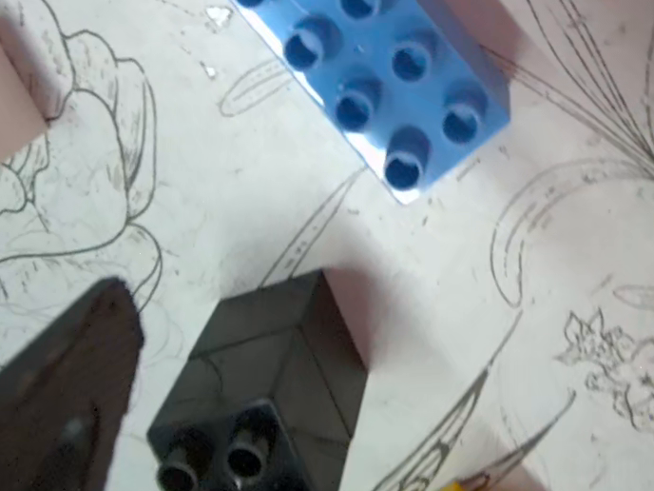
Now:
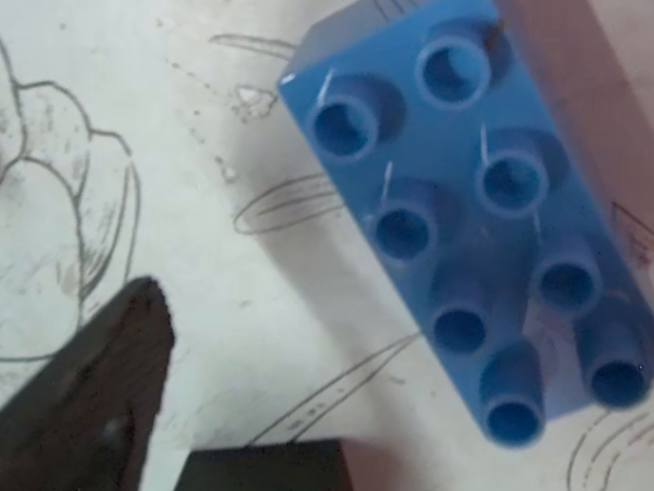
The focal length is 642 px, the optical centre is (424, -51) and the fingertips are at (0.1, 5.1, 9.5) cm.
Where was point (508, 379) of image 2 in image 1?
[394, 146]
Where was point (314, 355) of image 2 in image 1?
[292, 203]
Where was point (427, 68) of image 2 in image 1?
out of view
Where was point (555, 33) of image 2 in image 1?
out of view
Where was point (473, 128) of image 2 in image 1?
out of view
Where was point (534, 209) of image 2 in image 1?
[377, 18]
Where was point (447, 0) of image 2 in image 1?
out of view
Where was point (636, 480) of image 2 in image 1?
[540, 262]
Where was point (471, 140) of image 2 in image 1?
out of view
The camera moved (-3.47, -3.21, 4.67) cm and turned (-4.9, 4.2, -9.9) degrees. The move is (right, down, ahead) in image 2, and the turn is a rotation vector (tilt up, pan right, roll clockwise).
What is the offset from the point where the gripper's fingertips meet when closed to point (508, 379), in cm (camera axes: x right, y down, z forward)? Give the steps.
Same point in image 1: (394, 146)
Lens distortion: small
With the camera's turn undone = (394, 146) rotated by (4.9, -4.2, 9.9) degrees = (320, 77)
Parallax in y = 77 - 379 = -302 px
Pixels from centre = 77 - (-51) = 128 px
Depth = (focal length * move down - pixels from centre * move ahead) / parallax = (642 * (-3.21) - 128 * 4.67) / (-302) = (-2060.82 - 597.76) / (-302) = -2658.58 / (-302) = 8.8 cm
Right of the camera ≈ 1.2 cm
Down from the camera ≈ 5.5 cm
Offset = (right, down, depth) - fingertips = (1.2, 5.5, 8.8) - (0.1, 5.1, 9.5) = (1.1, 0.4, -0.7) cm
Between the fingers? yes
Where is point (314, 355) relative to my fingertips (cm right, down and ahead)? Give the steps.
Same point in image 1: (292, 203)
Lens distortion: small
With the camera's turn undone = (292, 203) rotated by (4.9, -4.2, 9.9) degrees = (210, 116)
Parallax in y = 116 - 355 = -239 px
Pixels from centre = 116 - (-51) = 167 px
Depth = (focal length * move down - pixels from centre * move ahead) / parallax = (642 * (-3.21) - 167 * 4.67) / (-239) = (-2060.82 - 779.89) / (-239) = -2840.71 / (-239) = 11.9 cm
Right of the camera ≈ -2.0 cm
Down from the camera ≈ 7.0 cm
Offset = (right, down, depth) - fingertips = (-2.0, 7.0, 11.9) - (0.1, 5.1, 9.5) = (-2.1, 1.9, 2.4) cm
Between the fingers? no
